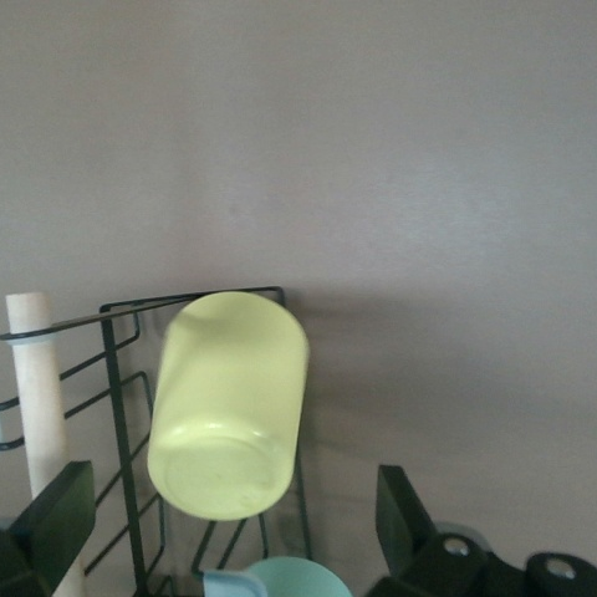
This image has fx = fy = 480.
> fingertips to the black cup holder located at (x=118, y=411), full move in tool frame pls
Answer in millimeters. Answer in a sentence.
You'd move 98 mm left, 41 mm down and 180 mm forward.
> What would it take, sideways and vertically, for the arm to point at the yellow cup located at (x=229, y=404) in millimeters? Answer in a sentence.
Slide 5 mm left and 17 mm up.
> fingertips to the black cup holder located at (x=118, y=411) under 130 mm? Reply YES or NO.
NO.
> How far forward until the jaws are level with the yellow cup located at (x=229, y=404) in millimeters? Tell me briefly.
23 mm ahead.
